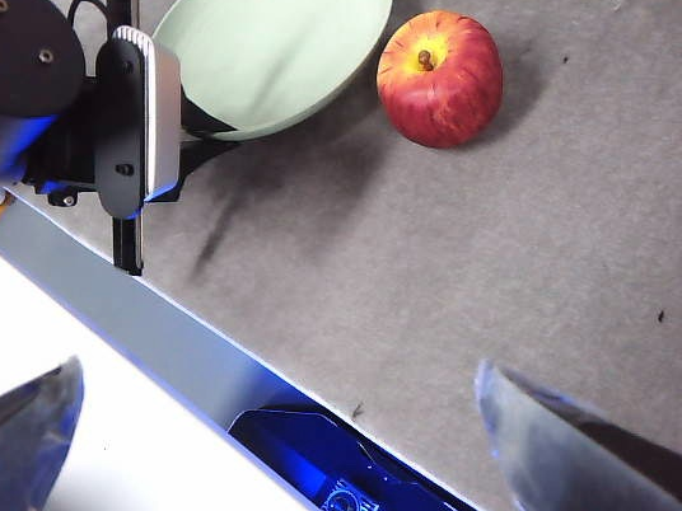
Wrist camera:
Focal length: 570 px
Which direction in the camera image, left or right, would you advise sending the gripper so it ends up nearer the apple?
right
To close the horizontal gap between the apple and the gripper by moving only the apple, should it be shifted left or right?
left
